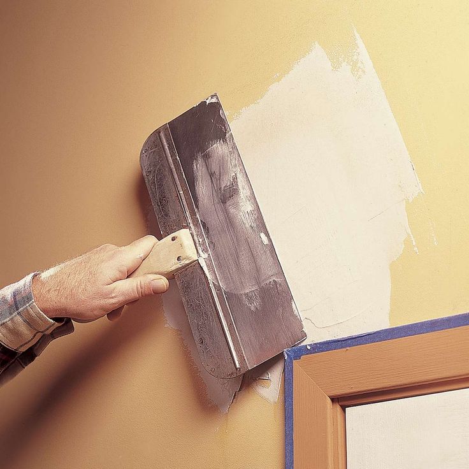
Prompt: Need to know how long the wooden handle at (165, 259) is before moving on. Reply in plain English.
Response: Roughly 0.129 m at its longest.

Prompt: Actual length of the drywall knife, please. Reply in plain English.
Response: Looks like 0.292 m.

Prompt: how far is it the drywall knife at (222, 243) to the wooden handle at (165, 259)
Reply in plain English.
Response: Estimated: 0.066 m.

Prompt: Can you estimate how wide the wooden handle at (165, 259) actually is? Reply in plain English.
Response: I'd estimate 0.039 m.

